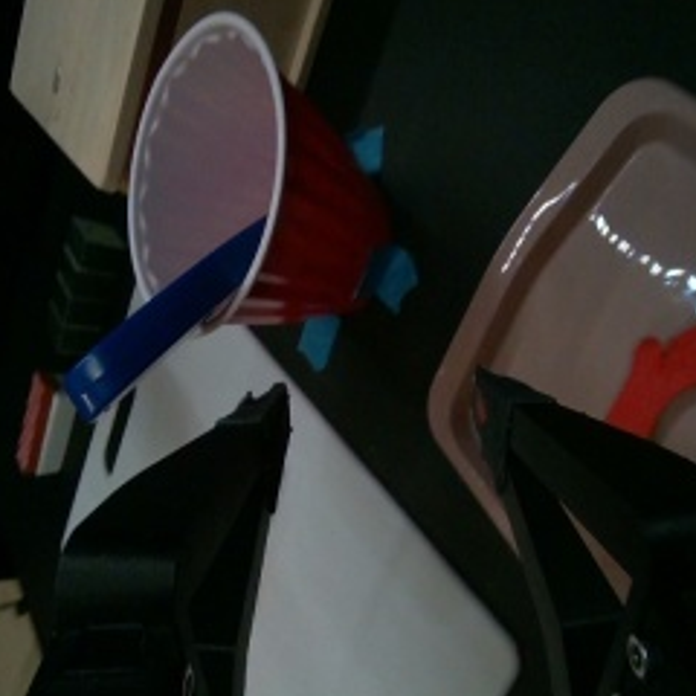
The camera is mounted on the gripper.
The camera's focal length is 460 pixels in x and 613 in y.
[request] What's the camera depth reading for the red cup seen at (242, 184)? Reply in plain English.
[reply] Around 24.9 centimeters.
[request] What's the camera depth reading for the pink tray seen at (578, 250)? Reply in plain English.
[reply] Around 20.0 centimeters.
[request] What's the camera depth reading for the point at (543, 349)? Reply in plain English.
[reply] Around 20.7 centimeters.
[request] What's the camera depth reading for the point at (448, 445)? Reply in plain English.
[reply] Around 22.3 centimeters.
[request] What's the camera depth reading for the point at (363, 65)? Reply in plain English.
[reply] Around 27.6 centimeters.
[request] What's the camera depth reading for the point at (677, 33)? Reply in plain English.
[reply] Around 18.4 centimeters.
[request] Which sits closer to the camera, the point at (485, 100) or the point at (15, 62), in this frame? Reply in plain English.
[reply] The point at (485, 100), by the look of it.
